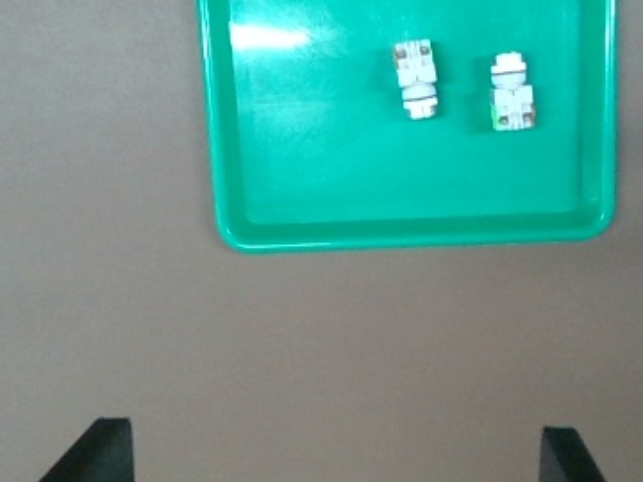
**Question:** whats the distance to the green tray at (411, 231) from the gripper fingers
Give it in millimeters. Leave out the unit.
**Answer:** 440

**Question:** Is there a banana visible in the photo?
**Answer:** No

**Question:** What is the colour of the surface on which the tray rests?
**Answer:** Greyish brown

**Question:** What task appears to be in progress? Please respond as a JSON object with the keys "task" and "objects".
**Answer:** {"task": "picking up or placing small parts in a tray", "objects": "small white parts"}

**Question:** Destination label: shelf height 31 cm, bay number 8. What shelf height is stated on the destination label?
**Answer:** The stated shelf height is 31 cm.

